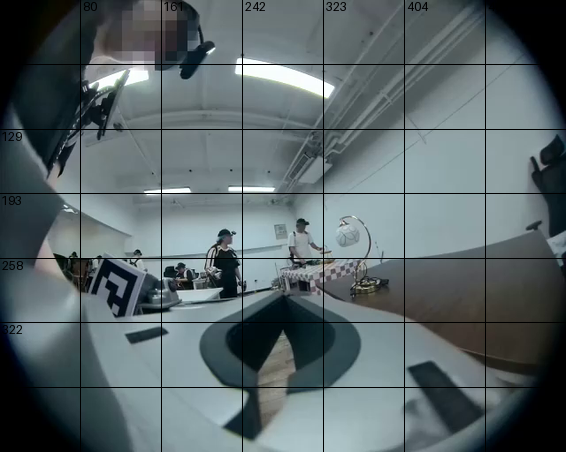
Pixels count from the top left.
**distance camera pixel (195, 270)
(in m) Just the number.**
3.35

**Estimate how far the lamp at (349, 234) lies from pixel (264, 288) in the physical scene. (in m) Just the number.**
4.03

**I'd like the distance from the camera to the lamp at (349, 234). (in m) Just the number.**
0.64

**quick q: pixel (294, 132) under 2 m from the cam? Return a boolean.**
False

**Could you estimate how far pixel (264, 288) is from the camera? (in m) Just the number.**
4.00

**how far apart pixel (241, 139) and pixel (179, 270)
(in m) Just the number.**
3.25

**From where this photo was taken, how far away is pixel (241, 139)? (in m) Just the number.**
2.42

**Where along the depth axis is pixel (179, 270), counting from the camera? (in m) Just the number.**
2.58

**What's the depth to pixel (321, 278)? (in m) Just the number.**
1.52

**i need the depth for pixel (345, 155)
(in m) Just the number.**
2.65

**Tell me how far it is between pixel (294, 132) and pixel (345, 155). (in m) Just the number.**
1.22

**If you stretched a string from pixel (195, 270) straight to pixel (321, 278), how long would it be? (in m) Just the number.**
3.60

